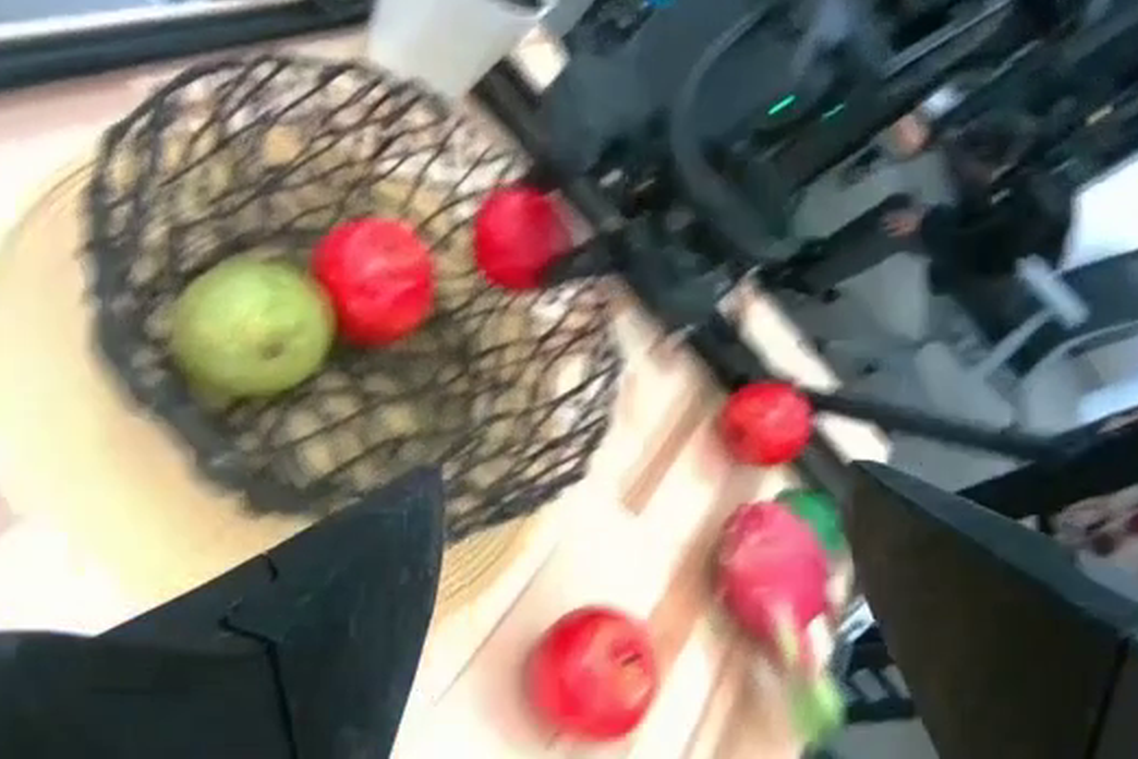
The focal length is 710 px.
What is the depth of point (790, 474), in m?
0.74
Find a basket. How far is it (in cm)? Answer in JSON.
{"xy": [275, 147], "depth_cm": 46.3}
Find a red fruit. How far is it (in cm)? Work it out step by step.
Position in the image: (589, 672)
Opposite edges: (537, 646), (650, 703)
Size in pixels = sqrt((650 - 537)**2 + (703 - 646)**2) = 127 px
Real size ~ 7.6 cm
Depth = focal length * real size / size in pixels = 710 * 7.6 / 127 = 42.5 cm
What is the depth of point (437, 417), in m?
0.50
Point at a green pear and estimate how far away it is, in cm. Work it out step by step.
Position in the image: (251, 315)
Opposite edges: (177, 365), (321, 293)
Size in pixels = sqrt((321 - 177)**2 + (365 - 293)**2) = 161 px
Real size ~ 8.5 cm
Depth = focal length * real size / size in pixels = 710 * 8.5 / 161 = 37.5 cm
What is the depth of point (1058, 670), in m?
0.06
